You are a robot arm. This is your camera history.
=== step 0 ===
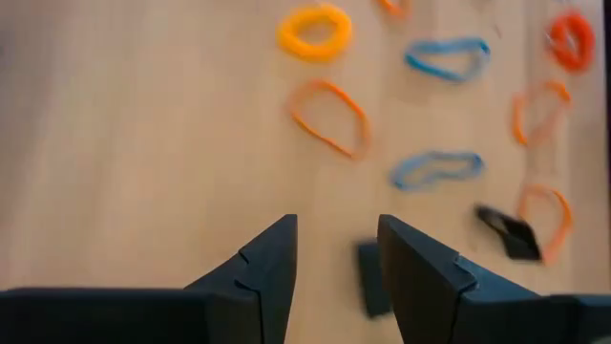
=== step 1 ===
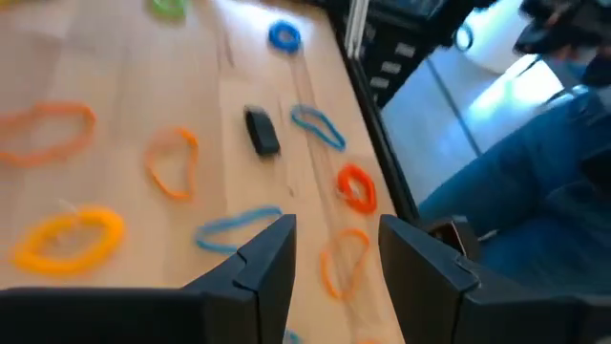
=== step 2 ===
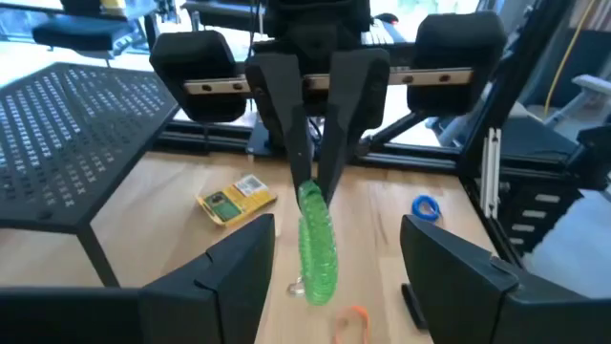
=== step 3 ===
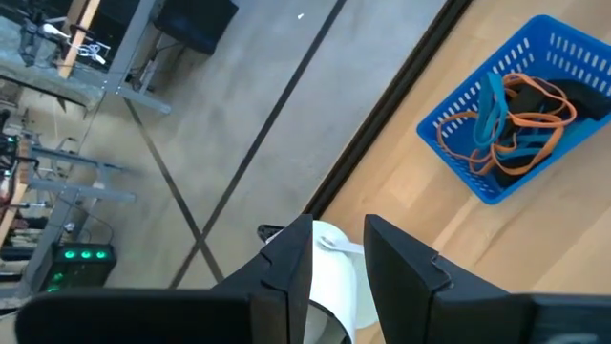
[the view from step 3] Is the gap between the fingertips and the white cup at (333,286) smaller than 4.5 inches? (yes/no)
No.

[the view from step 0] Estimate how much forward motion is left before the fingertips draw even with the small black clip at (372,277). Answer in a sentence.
Ignoring sideways offset, the small black clip at (372,277) is ahead of the fingertips along the approach axis by 3.4 inches.

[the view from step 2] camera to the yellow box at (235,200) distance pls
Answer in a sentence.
From where the picture was taken, the yellow box at (235,200) is about 19.2 inches away.

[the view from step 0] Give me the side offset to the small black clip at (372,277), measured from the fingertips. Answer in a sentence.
Seen from the wrist camera, the small black clip at (372,277) is offset from the fingertips by 1.4 inches to the right.

